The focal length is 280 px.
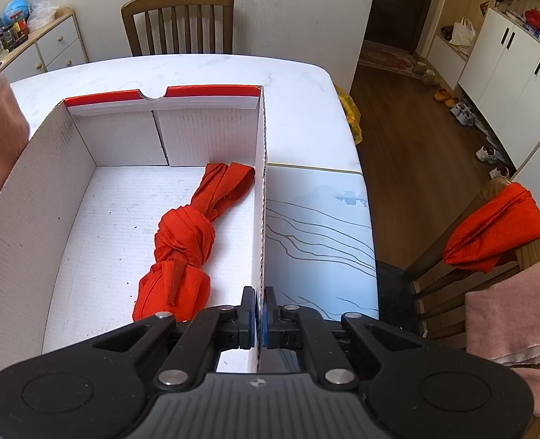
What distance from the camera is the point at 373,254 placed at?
268mm

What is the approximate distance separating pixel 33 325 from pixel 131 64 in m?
0.488

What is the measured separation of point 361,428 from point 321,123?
14.61 inches

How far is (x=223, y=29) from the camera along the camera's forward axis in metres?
0.885

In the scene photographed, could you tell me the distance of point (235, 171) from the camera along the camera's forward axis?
275 mm

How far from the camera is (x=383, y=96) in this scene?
175.6 centimetres

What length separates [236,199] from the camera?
27.8cm

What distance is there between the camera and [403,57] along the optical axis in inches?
87.06

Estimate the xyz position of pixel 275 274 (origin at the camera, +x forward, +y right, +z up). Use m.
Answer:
(0.249, 0.005, -0.049)

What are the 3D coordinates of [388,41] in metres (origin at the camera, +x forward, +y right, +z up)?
(2.222, 1.179, 1.753)

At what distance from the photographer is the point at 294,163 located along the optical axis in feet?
1.054

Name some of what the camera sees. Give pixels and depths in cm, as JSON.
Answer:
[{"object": "red cloth", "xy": [180, 250], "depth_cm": 21.3}, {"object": "box", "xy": [70, 208], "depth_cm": 25.1}, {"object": "table", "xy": [298, 98], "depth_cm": 39.5}]

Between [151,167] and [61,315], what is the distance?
191mm

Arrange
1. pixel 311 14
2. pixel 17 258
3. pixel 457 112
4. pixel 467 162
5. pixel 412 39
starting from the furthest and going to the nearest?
pixel 412 39
pixel 457 112
pixel 467 162
pixel 311 14
pixel 17 258

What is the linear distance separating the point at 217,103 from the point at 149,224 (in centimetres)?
13.4

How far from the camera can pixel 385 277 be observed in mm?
615

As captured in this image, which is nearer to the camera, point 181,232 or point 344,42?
point 181,232

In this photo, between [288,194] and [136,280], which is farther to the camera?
[288,194]
